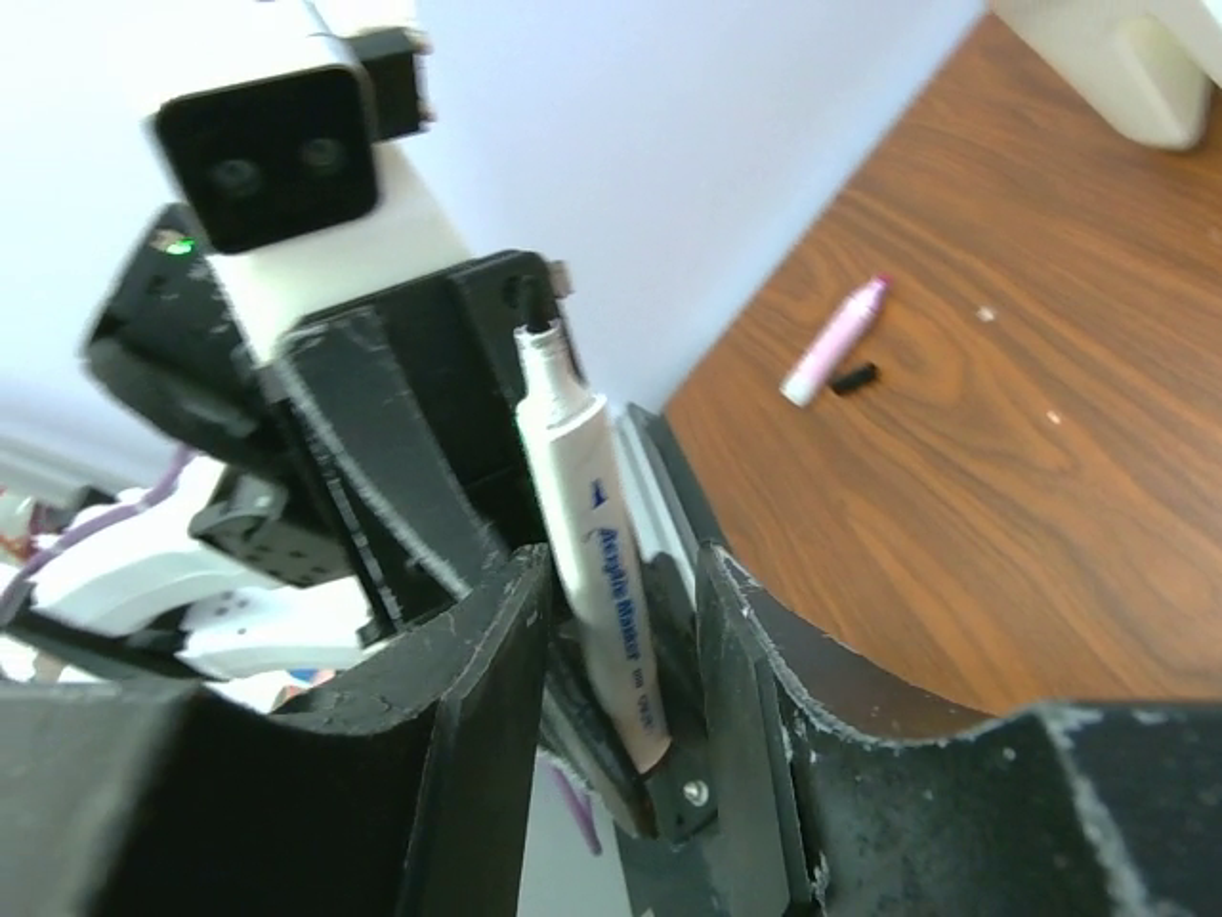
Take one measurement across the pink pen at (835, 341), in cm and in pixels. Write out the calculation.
Actual span ≈ 10.1 cm
Opposite edges: (790, 401), (883, 278)
Span in the image = √((883 - 790)² + (401 - 278)²) = 154 px
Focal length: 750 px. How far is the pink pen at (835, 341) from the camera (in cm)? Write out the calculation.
Depth = focal length · actual span / span in the image = 750 · 10.1 / 154 = 49.2 cm
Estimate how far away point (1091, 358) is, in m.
0.36
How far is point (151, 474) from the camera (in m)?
0.64
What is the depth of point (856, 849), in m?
0.06
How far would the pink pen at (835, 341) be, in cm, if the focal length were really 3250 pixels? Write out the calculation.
Depth = focal length · actual span / span in the image = 3250 · 10.1 / 154 = 213.1 cm
